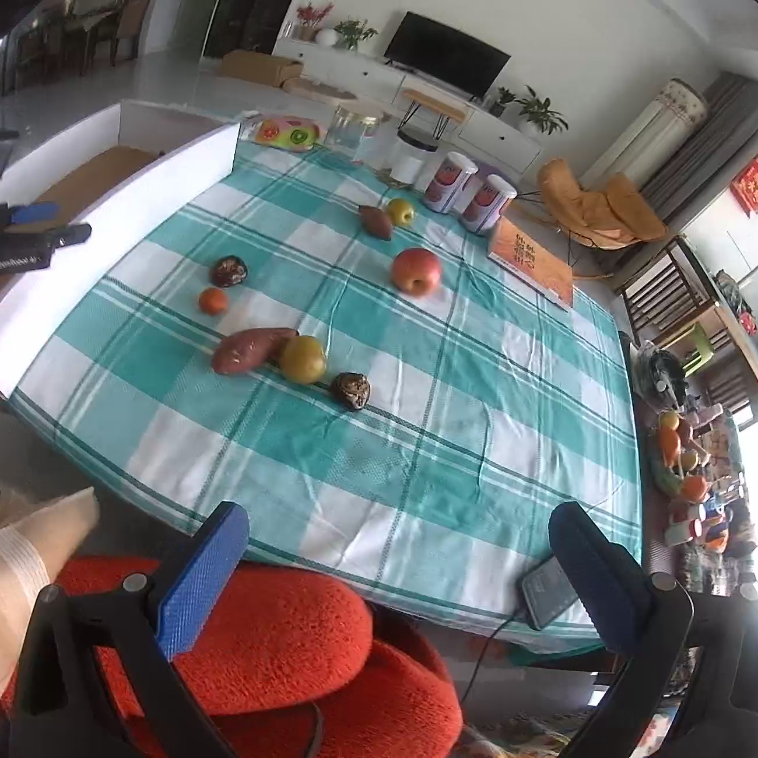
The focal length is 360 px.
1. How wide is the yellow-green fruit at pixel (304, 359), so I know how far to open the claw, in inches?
2.0
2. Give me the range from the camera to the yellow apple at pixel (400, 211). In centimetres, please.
52.3
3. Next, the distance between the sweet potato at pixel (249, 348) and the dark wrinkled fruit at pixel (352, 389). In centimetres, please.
11.0
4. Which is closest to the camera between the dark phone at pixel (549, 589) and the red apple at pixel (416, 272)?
dark phone
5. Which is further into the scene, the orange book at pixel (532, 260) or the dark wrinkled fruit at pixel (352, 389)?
orange book
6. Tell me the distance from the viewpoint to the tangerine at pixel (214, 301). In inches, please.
13.2
